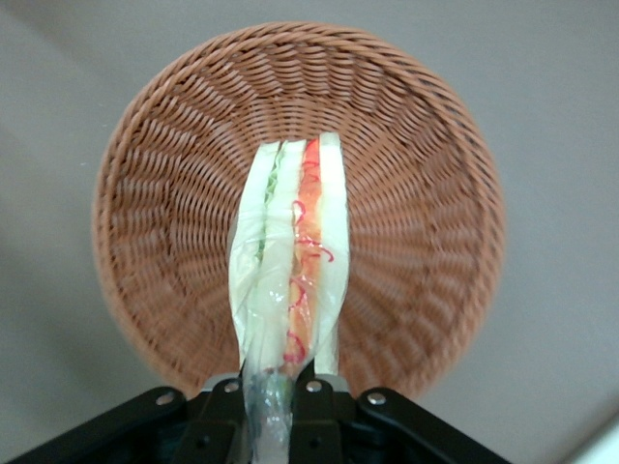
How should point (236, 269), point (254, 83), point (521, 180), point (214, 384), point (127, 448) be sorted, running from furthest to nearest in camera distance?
1. point (521, 180)
2. point (254, 83)
3. point (236, 269)
4. point (214, 384)
5. point (127, 448)

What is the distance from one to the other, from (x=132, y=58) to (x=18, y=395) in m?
0.331

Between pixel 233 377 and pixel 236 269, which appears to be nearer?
pixel 233 377

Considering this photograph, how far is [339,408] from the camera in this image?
0.111 meters

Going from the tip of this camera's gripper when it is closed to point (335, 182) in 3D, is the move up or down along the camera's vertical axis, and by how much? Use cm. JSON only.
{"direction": "up", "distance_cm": 7.8}

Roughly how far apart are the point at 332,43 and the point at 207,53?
0.084 metres

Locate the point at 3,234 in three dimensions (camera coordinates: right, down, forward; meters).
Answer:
(-0.278, -0.002, 0.336)

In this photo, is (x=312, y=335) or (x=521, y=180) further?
(x=521, y=180)

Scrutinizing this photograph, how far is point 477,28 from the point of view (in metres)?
0.293

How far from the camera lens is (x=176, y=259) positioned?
31.8cm

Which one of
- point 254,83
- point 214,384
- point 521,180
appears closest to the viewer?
point 214,384

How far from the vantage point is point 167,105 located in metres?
0.266

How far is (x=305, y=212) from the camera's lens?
162mm

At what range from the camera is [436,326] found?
0.279 meters

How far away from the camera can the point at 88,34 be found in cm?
30.9

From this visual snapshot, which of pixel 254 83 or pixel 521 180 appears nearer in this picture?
pixel 254 83

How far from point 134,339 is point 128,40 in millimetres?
243

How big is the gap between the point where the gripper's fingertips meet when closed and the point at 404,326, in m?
0.163

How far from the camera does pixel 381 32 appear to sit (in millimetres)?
297

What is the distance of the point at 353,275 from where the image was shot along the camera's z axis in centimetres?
31.1

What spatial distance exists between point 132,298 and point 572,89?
0.382 metres

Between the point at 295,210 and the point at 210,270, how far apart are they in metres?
0.178

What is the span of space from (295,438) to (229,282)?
77 millimetres

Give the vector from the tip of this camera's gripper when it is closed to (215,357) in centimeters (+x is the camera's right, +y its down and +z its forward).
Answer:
(-6.8, 4.7, 14.7)

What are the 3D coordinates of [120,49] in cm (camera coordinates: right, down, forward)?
(-15.9, -15.6, 30.9)

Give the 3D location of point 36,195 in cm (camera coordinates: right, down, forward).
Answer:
(-24.4, -3.7, 33.0)

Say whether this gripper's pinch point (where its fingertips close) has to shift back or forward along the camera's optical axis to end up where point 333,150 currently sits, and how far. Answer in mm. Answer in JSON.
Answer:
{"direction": "forward", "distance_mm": 23}
